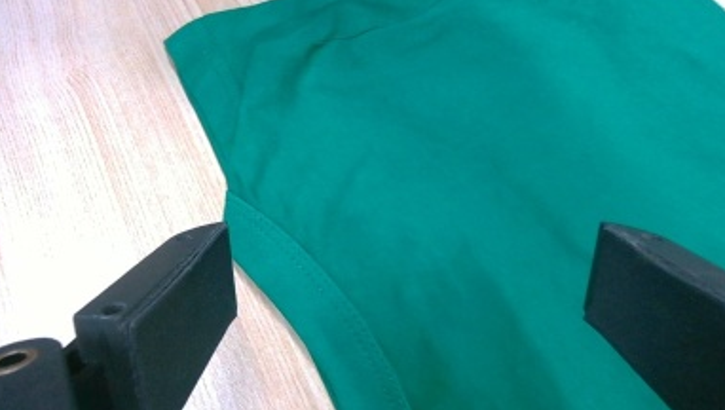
The range from the camera to the stitched hem @ 304,270 is 147 mm.
The range from the camera to the point at 2,21 is 206 mm.
The range from the camera to the point at 456,160 is 163 mm.
The range from the camera to the point at 137,133 is 176 mm.
The range from the camera to the point at 585,46 is 183 mm.
The range from the camera to the point at 223,21 is 196 mm.
From the look of it, the point at 526,384 is 128 mm from the camera.
The depth at the point at 386,240 is 151 mm.
